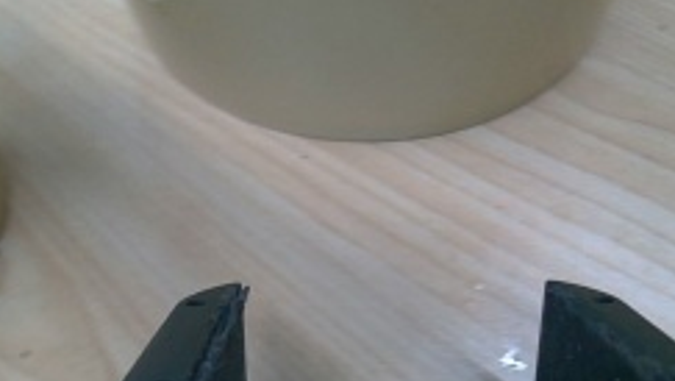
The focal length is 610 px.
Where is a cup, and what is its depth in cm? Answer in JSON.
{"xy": [340, 43], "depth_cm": 11.9}
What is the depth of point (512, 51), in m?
0.130
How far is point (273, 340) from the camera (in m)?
0.122
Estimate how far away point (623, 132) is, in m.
0.146
